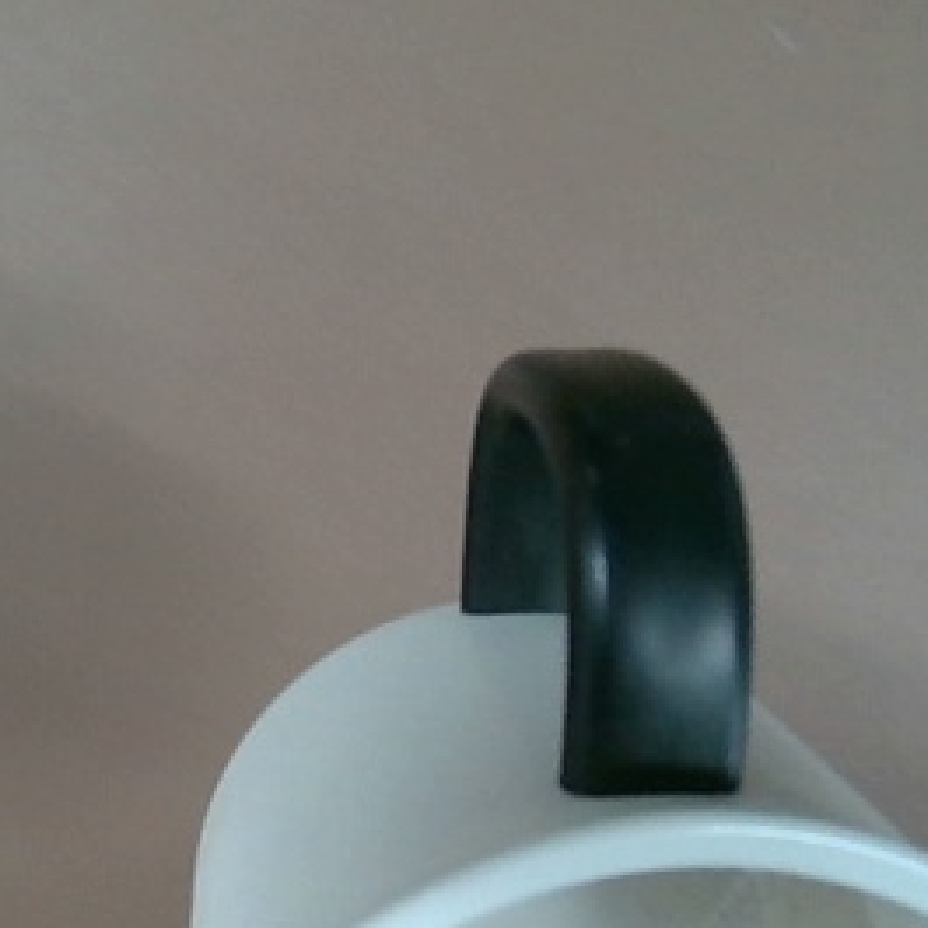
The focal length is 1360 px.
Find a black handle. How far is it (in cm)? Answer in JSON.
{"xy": [611, 565], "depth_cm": 11.8}
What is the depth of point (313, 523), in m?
0.36
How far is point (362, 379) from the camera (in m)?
0.35
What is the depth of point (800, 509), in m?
0.35
